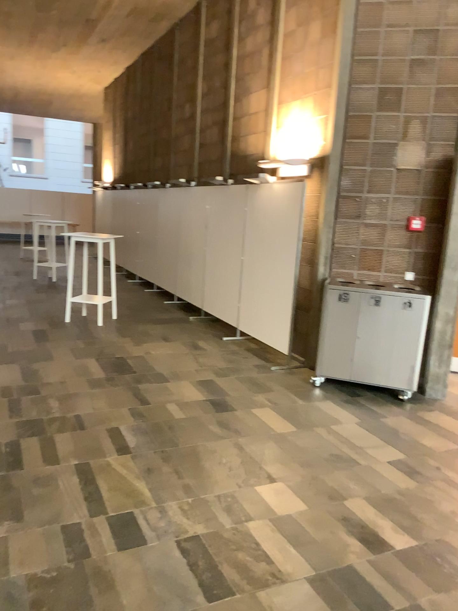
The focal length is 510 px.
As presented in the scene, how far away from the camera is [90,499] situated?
2752mm

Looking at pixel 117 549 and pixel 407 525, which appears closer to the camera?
pixel 117 549

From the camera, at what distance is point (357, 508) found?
9.31 ft

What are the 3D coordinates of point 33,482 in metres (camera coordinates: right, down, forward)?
(-1.11, 1.04, 2.88)

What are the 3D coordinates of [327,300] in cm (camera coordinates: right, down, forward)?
(92, 2, 470)

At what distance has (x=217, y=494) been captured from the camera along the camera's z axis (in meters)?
2.88

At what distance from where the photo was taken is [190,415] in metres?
3.94

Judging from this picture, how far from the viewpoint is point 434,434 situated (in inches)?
153

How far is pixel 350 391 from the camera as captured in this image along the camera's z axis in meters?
4.71

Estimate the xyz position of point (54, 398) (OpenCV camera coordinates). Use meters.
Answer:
(-1.40, 0.80, 4.08)

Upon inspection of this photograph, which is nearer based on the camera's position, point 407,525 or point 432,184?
point 407,525

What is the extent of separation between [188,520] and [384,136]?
12.9 ft

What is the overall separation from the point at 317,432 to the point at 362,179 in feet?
8.39

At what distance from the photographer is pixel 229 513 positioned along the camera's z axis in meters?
2.71

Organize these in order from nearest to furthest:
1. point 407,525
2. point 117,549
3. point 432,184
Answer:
1. point 117,549
2. point 407,525
3. point 432,184

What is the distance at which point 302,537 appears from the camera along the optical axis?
8.37 ft

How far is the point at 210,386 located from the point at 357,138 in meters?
2.79

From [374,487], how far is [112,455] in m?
1.64

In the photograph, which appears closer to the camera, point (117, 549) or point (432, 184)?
point (117, 549)

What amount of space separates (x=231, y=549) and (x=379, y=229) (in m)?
3.51

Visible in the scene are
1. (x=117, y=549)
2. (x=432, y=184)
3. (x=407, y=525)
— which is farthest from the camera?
(x=432, y=184)

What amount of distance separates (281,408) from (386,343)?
1.17 metres

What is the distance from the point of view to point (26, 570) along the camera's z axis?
2.19 m
